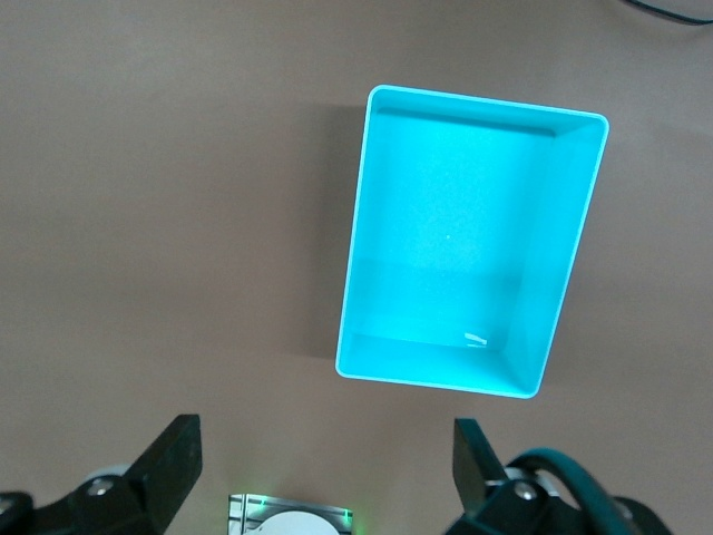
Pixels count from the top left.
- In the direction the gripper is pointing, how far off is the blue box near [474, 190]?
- about 39.3 cm
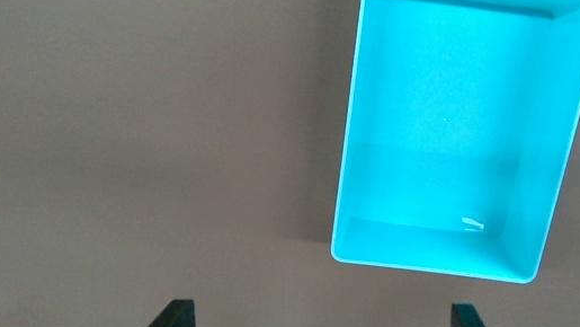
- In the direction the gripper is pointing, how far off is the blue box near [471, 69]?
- about 39.3 cm
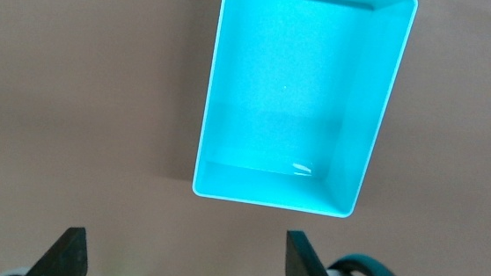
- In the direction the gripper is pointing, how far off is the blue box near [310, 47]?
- about 38.8 cm
